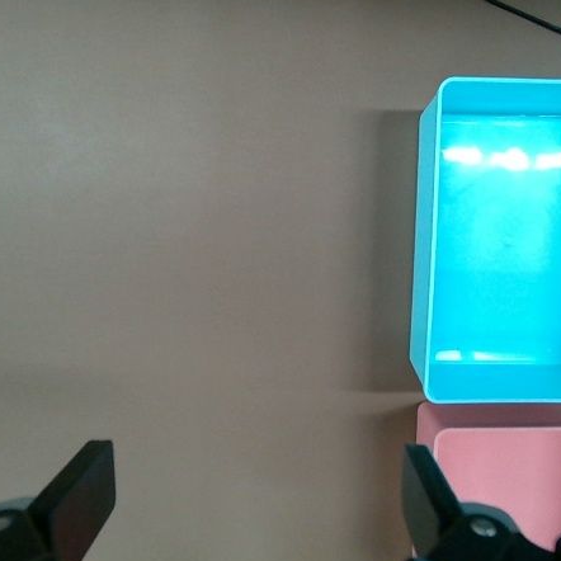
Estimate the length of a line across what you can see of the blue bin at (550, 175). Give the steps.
Physical span ≈ 31.6 cm
Opposite edges: (540, 401), (554, 80)
Span in pixels = √((554 − 540)² + (401 − 80)²) = 321 px
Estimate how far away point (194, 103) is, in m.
0.553
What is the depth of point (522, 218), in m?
0.577
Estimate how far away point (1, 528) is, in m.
0.104
